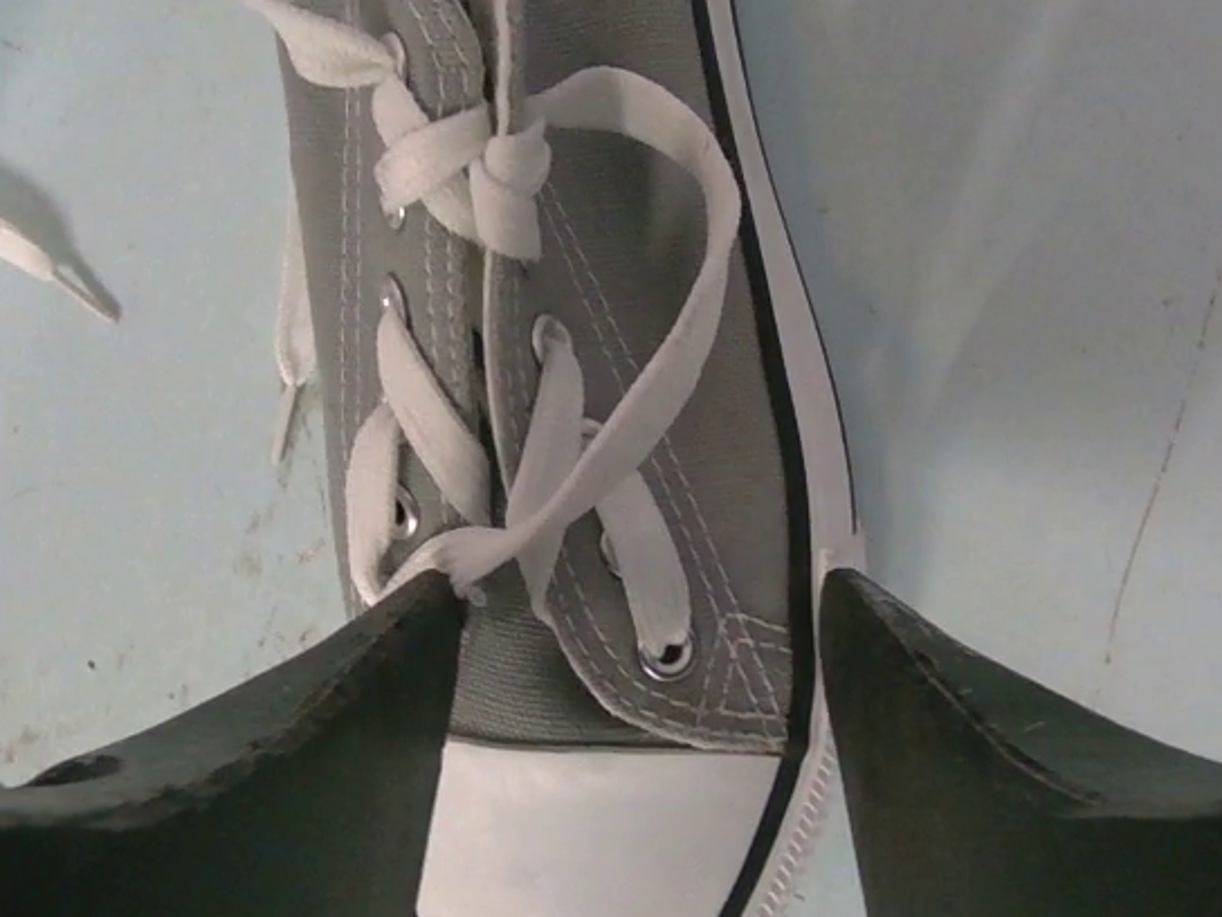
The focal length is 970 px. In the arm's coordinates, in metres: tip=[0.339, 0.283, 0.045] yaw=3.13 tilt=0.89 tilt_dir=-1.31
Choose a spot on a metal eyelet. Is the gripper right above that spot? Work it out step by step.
Metal eyelet: pixel (675, 659)
Going straight down, the gripper lands at: (634, 587)
Offset right in the image ≈ 0.008 m
Offset up in the image ≈ -0.010 m
Image right, in the arm's axes = (cos(yaw), sin(yaw)) = (cos(3.13), sin(3.13)) = (-1.000, 0.012)
Image up, in the arm's axes = (-sin(yaw), cos(yaw)) = (-0.012, -1.000)
Move = offset right * image right + offset up * image up = 0.008 * (-1.000, 0.012) + (-0.010) * (-0.012, -1.000) = (-0.008, 0.010) m
New position = tip + move = (0.339, 0.283) + (-0.008, 0.010) = (0.331, 0.293) m
Distance to move = sqrt((-0.008)^2 + 0.010^2) = 0.013 m
Lined up (within 0.02 m)? 0.013 < 0.02, so yes
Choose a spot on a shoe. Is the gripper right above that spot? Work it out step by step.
Shoe: pixel (549, 311)
Going straight down, the gripper lands at: (634, 587)
Offset right in the image ≈ -0.004 m
Offset up in the image ≈ 0.041 m
Image right, in the arm's axes = (cos(yaw), sin(yaw)) = (cos(3.13), sin(3.13)) = (-1.000, 0.012)
Image up, in the arm's axes = (-sin(yaw), cos(yaw)) = (-0.012, -1.000)
Move = offset right * image right + offset up * image up = -0.004 * (-1.000, 0.012) + 0.041 * (-0.012, -1.000) = (0.004, -0.041) m
New position = tip + move = (0.339, 0.283) + (0.004, -0.041) = (0.343, 0.242) m
Distance to move = sqrt(0.004^2 + (-0.041)^2) = 0.041 m
Lined up (within 0.02 m)? 0.041 >= 0.02, so no
